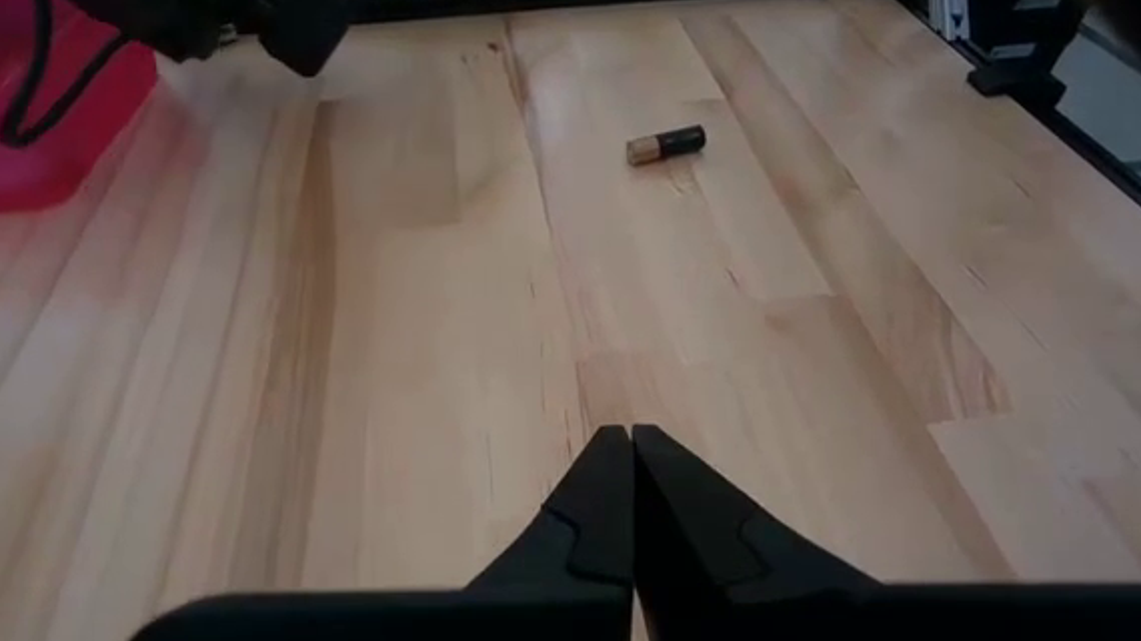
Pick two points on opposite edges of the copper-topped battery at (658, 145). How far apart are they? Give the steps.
Actual span ≈ 5.0 cm
Edge pixels: (628, 153), (706, 135)
Span in the image = √((706 − 628)² + (153 − 135)²) = 80 px
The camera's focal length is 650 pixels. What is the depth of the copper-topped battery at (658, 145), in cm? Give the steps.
Distance = focal length × actual span / span in the image = 650 × 5.0 / 80 = 40.6 cm
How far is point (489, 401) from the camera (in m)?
0.280
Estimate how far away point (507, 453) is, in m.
0.263
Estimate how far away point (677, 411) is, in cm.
27.6
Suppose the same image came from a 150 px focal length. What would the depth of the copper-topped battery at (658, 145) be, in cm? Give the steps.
Distance = focal length × actual span / span in the image = 150 × 5.0 / 80 = 9.4 cm
